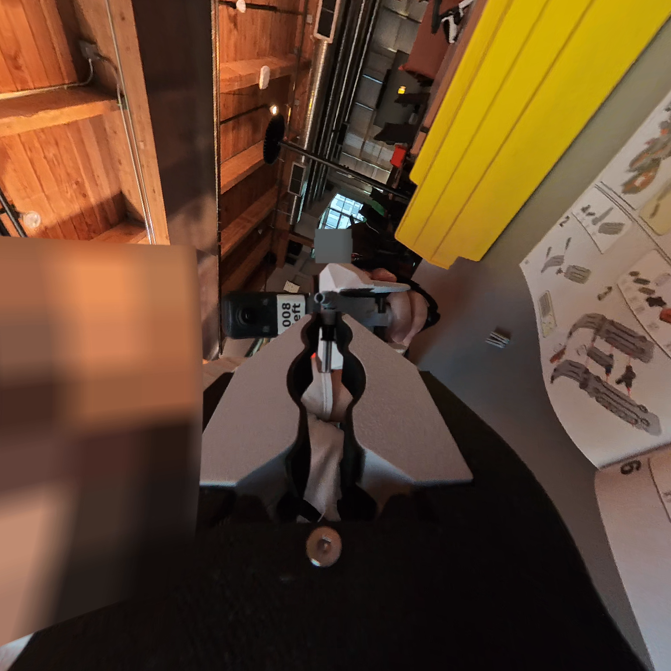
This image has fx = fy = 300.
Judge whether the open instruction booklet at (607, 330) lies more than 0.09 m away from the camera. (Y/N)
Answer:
Y
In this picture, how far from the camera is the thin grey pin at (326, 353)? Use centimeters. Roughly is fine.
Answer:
15 cm
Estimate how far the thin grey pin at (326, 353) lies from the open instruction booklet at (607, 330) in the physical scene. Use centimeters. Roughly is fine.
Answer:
13 cm
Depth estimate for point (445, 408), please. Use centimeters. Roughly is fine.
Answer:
8 cm
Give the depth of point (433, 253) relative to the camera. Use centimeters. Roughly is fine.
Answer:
34 cm
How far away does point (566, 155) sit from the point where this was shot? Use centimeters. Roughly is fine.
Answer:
26 cm
